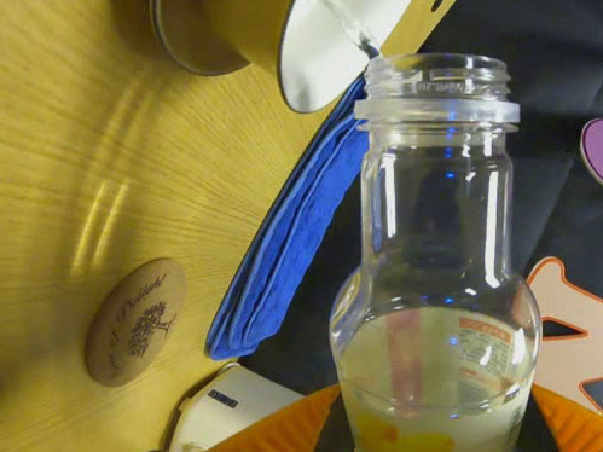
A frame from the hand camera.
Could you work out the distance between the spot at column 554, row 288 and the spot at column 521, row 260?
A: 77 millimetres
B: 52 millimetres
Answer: A: 77 millimetres
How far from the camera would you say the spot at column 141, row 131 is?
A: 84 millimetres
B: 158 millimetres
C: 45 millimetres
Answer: B: 158 millimetres
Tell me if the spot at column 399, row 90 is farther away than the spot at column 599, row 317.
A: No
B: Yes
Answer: A: No
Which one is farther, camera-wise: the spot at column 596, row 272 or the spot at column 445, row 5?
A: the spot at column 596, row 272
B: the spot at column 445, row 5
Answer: B: the spot at column 445, row 5
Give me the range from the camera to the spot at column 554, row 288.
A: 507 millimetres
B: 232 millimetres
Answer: A: 507 millimetres
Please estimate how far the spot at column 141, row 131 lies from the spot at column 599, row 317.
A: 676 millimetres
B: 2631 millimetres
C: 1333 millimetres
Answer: A: 676 millimetres
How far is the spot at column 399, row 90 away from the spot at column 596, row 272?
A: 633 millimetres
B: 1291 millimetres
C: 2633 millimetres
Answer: A: 633 millimetres
